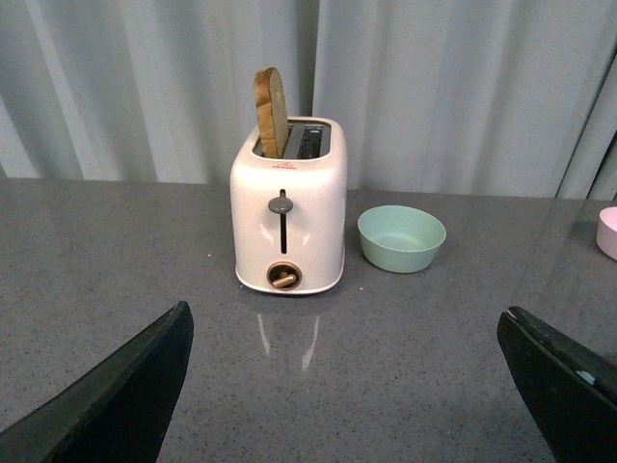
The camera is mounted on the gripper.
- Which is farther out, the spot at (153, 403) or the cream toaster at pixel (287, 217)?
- The cream toaster at pixel (287, 217), it's more distant.
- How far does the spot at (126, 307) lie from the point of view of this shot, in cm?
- Roughly 44.6 centimetres.
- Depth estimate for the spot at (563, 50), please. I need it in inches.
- I'd say 22.6 inches.
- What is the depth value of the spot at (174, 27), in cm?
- It's 58.6 centimetres away.
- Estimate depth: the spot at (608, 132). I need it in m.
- Depth: 0.628 metres.
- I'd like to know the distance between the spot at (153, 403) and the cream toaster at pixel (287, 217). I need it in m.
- roughly 0.313 metres
